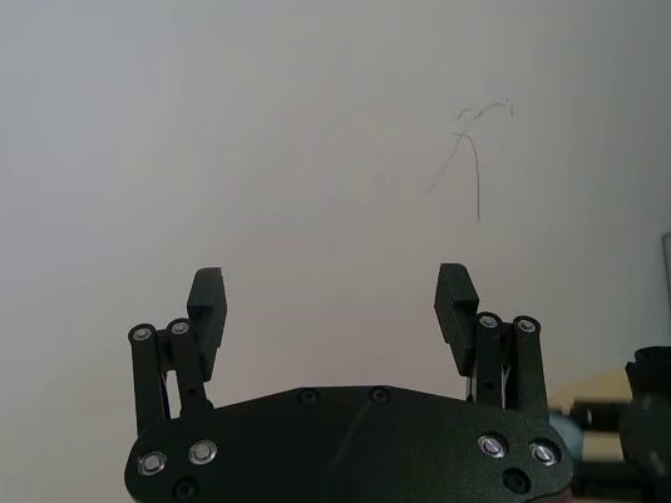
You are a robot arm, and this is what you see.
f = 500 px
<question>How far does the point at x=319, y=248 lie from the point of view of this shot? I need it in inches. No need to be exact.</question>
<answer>about 21 in</answer>
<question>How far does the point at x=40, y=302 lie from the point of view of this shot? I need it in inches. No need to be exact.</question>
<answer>about 16 in</answer>
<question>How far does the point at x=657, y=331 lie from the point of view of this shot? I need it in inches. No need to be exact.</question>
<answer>about 33 in</answer>
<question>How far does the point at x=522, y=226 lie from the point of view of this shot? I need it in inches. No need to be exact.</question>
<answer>about 27 in</answer>
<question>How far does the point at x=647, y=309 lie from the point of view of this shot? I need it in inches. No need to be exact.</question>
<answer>about 33 in</answer>
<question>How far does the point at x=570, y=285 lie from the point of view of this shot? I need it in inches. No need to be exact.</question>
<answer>about 29 in</answer>
